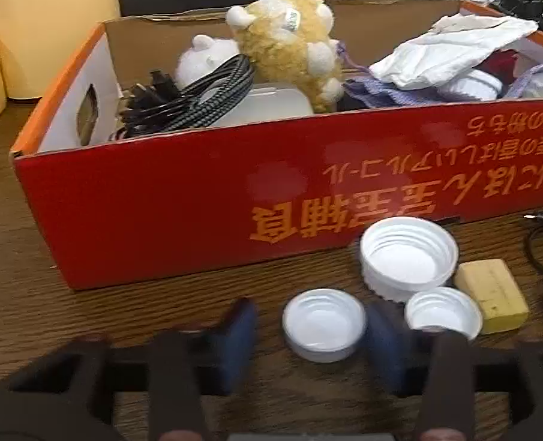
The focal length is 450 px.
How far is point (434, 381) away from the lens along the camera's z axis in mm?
78

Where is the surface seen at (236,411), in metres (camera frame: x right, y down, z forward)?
(-0.013, 0.065, 0.144)

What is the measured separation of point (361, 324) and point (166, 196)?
8.5 centimetres

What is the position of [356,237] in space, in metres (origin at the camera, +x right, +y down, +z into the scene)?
(0.038, 0.008, 0.200)

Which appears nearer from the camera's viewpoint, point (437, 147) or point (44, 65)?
point (437, 147)

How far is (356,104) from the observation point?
0.852 ft

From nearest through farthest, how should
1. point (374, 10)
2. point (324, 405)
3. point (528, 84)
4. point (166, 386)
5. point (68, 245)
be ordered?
1. point (166, 386)
2. point (324, 405)
3. point (68, 245)
4. point (528, 84)
5. point (374, 10)

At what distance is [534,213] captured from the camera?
0.212 meters

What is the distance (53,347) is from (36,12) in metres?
0.315

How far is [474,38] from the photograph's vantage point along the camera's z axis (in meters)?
0.231

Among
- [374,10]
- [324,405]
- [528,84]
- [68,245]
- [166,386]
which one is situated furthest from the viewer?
[374,10]

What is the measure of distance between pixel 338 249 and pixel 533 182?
110 mm

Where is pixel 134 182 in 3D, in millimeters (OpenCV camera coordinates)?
(-50, -14, 158)

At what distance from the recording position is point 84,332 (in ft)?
0.566

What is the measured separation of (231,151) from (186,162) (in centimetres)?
1.7

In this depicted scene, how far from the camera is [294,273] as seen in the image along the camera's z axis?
0.194 m

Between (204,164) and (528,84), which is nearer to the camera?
(204,164)

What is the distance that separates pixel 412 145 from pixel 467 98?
96 mm

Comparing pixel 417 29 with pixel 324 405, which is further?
pixel 417 29

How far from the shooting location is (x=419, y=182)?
186 millimetres

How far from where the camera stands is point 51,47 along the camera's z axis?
0.357 m

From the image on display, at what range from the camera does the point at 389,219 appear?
19.4 cm

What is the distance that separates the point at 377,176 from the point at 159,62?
245 mm
